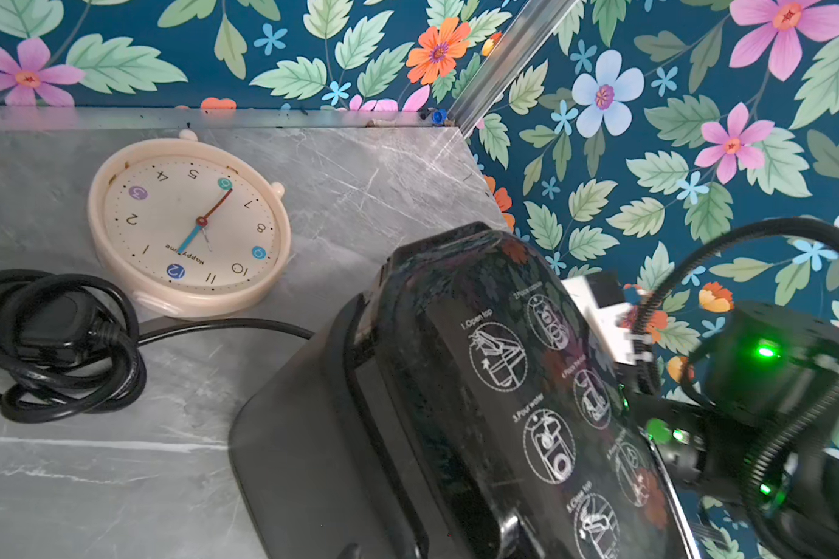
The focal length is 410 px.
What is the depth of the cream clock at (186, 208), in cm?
28.7
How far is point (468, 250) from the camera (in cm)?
16.2
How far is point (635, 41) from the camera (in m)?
0.458
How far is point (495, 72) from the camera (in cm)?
55.5
